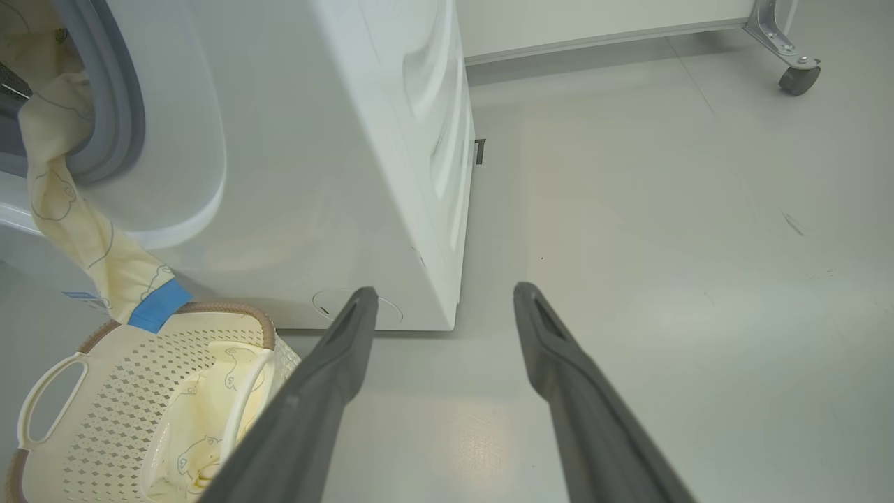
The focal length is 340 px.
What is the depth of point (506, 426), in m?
0.364
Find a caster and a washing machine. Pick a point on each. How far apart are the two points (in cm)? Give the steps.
Caster: at (796, 81), depth: about 55.5 cm
Washing machine: at (274, 156), depth: about 22.4 cm
Offset across the image: about 74.9 cm
Depth offset = 55.5 - 22.4 = 33.1 cm
Total distance = sqrt(offset across the image^2 + depth offset^2) = sqrt(74.9^2 + 33.1^2) = 81.9 cm
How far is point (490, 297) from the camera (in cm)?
46.6
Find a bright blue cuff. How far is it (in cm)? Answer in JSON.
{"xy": [169, 297], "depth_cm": 34.8}
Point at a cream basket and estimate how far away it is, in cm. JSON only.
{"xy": [79, 465], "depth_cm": 35.8}
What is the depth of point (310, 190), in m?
0.246
